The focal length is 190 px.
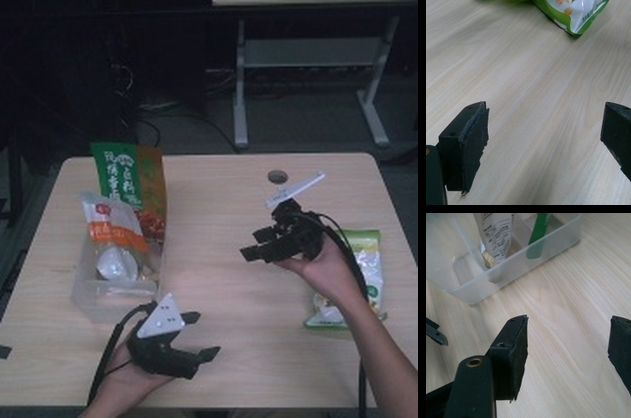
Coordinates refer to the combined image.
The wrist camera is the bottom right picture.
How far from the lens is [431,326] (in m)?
0.206

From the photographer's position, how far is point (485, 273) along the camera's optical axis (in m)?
0.249

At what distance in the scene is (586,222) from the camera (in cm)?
31.3

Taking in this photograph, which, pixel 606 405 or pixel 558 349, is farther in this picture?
pixel 558 349

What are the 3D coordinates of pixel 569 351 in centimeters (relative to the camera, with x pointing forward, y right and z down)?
(21.9, 4.9, 4.4)

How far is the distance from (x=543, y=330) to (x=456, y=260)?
0.740 feet

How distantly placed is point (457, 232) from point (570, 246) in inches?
7.65

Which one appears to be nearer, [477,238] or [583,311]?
[583,311]

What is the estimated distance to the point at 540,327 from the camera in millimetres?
245

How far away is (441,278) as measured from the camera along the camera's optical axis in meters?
0.294

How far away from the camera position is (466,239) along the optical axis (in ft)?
1.126

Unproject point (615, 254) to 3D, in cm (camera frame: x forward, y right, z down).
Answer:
(26.4, 13.1, -9.2)

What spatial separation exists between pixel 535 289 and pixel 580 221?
0.115m

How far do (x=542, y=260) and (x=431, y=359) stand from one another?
0.215 meters

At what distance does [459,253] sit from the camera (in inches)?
14.07

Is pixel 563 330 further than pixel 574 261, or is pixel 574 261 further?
pixel 574 261

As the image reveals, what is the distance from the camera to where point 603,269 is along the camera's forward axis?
0.258m
